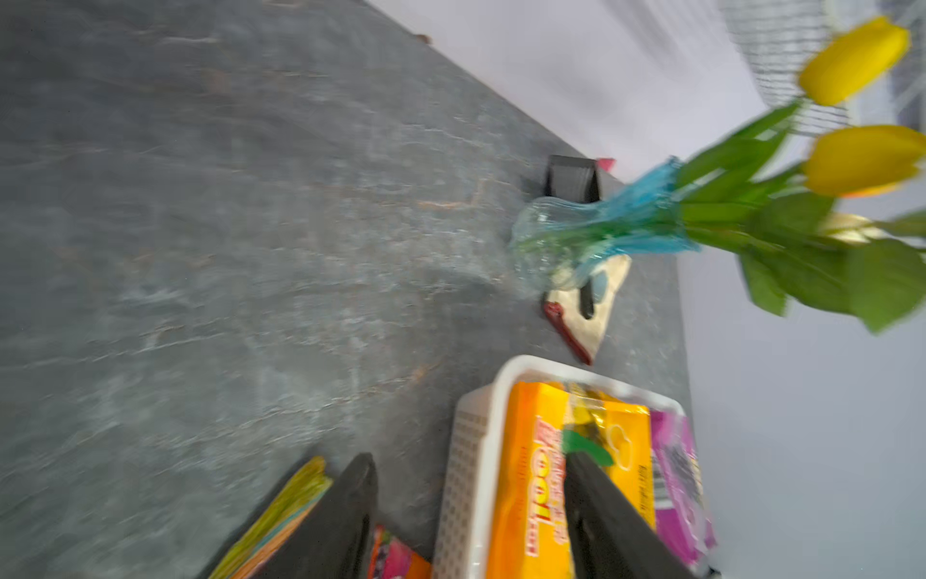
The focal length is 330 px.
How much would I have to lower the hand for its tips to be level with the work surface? ~21.1 cm
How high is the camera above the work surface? ~29.3 cm
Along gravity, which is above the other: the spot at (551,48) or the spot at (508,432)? The spot at (508,432)
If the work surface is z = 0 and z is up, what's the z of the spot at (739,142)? ~24.4 cm
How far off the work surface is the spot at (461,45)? ~1.6 cm
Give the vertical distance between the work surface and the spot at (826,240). ~27.4 cm
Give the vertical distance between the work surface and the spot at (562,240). ~7.9 cm
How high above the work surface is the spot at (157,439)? ~0.0 cm
